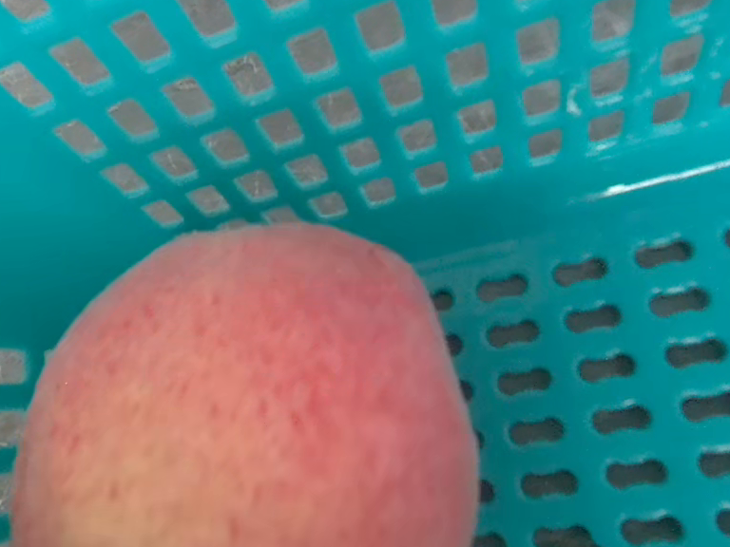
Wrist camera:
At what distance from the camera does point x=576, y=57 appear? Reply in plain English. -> 10.4 cm.
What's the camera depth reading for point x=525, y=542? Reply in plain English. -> Around 12.9 cm.
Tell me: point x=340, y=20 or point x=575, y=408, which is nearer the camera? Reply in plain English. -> It looks like point x=340, y=20 is nearer.
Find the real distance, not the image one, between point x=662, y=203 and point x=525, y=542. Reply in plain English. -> 6.5 cm or so.
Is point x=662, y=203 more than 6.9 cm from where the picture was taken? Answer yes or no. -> yes
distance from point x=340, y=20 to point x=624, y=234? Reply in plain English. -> About 7.3 cm, straight-line.
